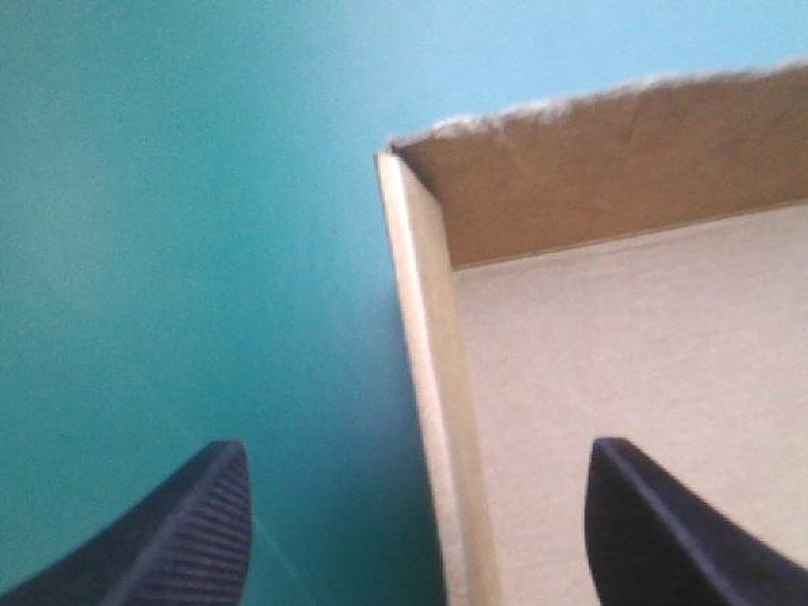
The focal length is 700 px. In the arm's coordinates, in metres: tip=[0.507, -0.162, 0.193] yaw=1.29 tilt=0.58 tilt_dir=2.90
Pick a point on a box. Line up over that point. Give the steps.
Box: at (636, 262)
Where the gripper would land: (424, 487)
Offset right in the picture ~ 0.072 m
Offset up in the picture ~ 0.069 m
Picture right, in the arm's axes = (cos(yaw), sin(yaw)) = (cos(1.29), sin(1.29)) = (0.277, 0.961)
Picture up, in the arm's axes = (-sin(yaw), cos(yaw)) = (-0.961, 0.277)
Move = offset right * picture right + offset up * picture up = 0.072 * (0.277, 0.961) + 0.069 * (-0.961, 0.277) = (-0.046, 0.088) m
Goal = tip + move = (0.507, -0.162) + (-0.046, 0.088) = (0.461, -0.074) m
Distance to move = sqrt((-0.046)**2 + 0.088**2) = 0.099 m
Lined up before the move (within 0.02 m)? 0.099 >= 0.02, so no
